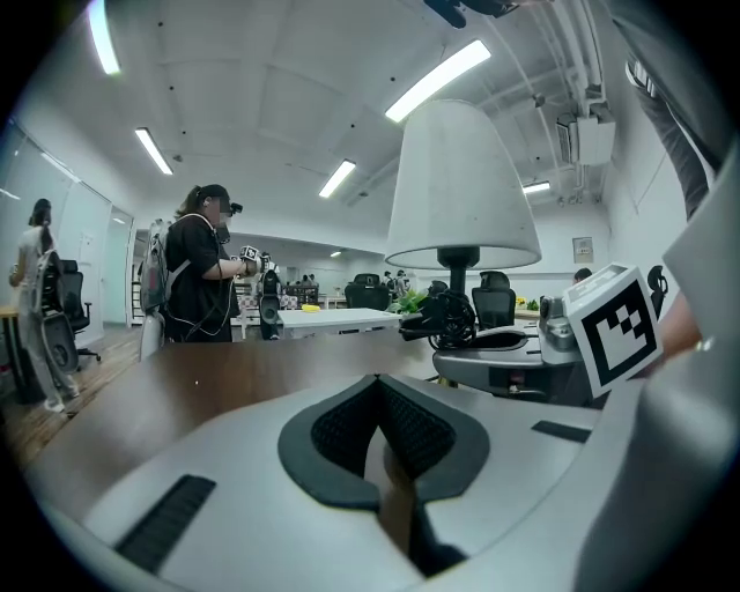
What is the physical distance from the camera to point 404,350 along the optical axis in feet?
1.85

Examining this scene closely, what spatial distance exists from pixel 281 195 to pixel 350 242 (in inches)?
84.43

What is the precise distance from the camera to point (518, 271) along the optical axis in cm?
365.2

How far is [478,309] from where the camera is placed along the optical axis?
153.8cm

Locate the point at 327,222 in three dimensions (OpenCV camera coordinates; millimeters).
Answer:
(-1145, -1871, 4295)

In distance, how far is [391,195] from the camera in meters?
4.07

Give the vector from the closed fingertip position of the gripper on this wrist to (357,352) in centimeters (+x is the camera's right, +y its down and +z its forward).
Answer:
(-5.3, 13.4, 43.4)

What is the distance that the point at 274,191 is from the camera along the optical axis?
3422mm

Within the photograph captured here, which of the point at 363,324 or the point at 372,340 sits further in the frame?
the point at 363,324

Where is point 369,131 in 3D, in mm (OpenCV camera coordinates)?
(-38, -2675, 2245)

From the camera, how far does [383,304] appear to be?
195.1 cm

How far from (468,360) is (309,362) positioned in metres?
0.42

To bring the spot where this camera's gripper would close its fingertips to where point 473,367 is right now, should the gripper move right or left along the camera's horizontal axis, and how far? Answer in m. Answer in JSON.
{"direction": "right", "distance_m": 0.074}

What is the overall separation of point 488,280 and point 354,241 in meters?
4.02

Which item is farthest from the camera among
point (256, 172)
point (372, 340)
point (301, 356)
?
point (256, 172)

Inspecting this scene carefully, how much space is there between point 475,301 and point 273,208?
435.8 cm

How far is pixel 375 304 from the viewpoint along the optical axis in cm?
191.2

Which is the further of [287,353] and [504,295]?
[504,295]

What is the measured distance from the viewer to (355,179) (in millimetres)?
3552

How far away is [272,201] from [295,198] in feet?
1.84

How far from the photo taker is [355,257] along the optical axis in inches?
223.39

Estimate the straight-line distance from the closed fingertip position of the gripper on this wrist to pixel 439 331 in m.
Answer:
0.09

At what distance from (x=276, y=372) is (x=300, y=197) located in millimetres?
4538

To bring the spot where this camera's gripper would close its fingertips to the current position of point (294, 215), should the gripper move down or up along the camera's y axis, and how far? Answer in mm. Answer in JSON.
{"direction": "up", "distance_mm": 1952}

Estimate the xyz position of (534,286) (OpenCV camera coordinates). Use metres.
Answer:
(3.981, -0.194, 3.351)

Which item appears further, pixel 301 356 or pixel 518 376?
pixel 301 356

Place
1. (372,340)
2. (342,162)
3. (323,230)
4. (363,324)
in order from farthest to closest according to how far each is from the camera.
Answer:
(323,230)
(342,162)
(363,324)
(372,340)
